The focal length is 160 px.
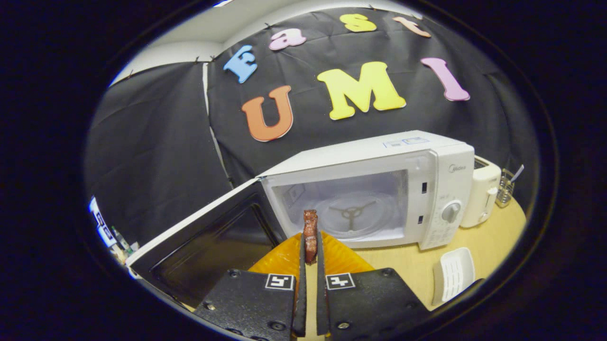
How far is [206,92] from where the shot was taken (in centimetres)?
79.9

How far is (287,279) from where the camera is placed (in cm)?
6.0

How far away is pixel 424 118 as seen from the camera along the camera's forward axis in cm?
46.7

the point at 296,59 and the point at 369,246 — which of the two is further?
the point at 296,59

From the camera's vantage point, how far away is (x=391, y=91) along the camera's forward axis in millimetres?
492

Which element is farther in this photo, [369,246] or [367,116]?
[367,116]

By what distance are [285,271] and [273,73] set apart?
91.9 cm

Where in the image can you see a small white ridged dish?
(453, 274)

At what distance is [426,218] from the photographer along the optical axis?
216 mm

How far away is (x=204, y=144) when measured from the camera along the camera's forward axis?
820 millimetres

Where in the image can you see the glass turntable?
[353, 213]

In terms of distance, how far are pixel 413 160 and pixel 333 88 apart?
1.894 ft

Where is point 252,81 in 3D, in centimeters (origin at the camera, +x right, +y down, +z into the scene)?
(-31.1, -61.7, 70.5)

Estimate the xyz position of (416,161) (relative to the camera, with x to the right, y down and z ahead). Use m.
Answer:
(0.184, -0.022, 0.200)

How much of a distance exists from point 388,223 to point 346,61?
2.558 ft

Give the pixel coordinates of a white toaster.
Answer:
(481, 194)

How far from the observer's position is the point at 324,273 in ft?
0.228

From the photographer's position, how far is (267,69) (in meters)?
0.653

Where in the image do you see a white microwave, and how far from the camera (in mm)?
[403,166], 214 mm

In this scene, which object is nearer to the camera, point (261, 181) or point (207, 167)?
point (261, 181)

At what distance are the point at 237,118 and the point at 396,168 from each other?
89.3 cm
